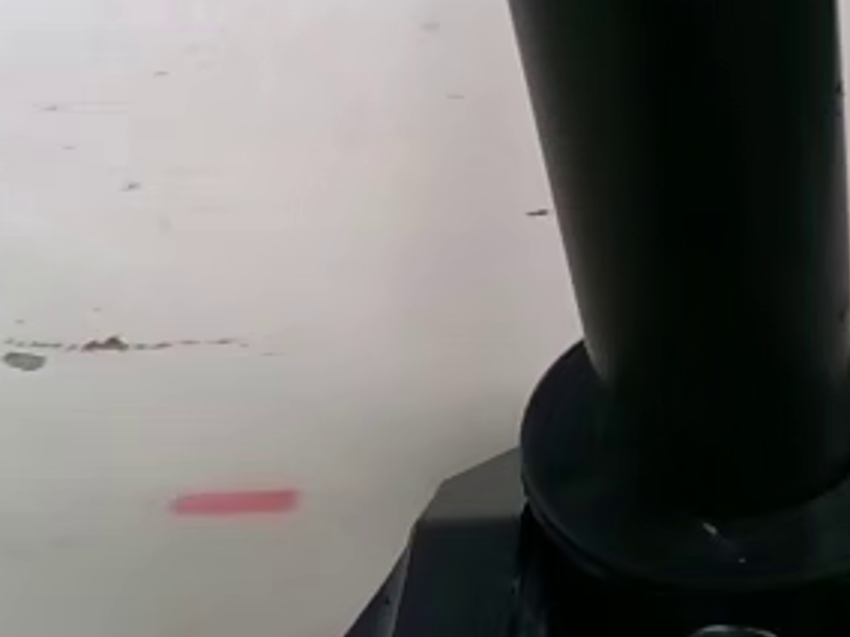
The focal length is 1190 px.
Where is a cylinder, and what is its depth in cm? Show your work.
Position in the image: (704, 279)
Opposite edges: (527, 79), (838, 62)
Span in pixels = √((838 − 527)² + (79 − 62)²) = 311 px
Physical span ≈ 1.6 cm
Depth = focal length × physical span ÷ span in pixels = 1190 × 1.6 ÷ 311 = 6.1 cm
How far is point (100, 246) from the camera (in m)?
0.136
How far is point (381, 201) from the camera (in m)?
0.141
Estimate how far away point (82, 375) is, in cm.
12.2
